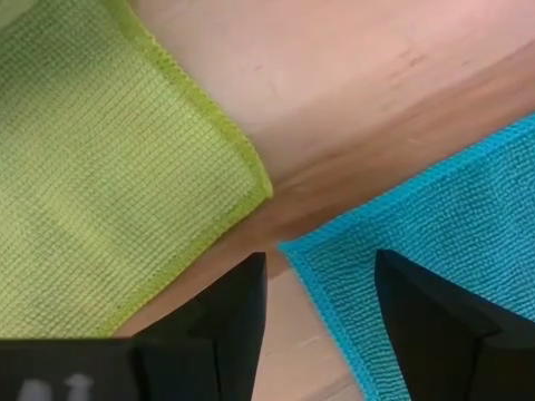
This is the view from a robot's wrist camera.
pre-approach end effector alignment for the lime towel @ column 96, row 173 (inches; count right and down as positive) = [-2.6, -1.1]
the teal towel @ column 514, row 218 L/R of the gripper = right
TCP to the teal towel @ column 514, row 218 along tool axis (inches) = 0.6
